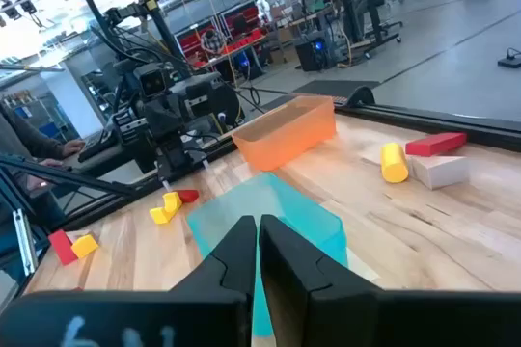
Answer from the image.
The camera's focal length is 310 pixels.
Prompt: If a hand at the photo's centre retreats from the pale wooden block at (441, 172), does it go right or left?
Response: left

Prompt: Going to the pale wooden block at (441, 172) and then back again, does the gripper move rightward first, in the camera's view?
Response: yes

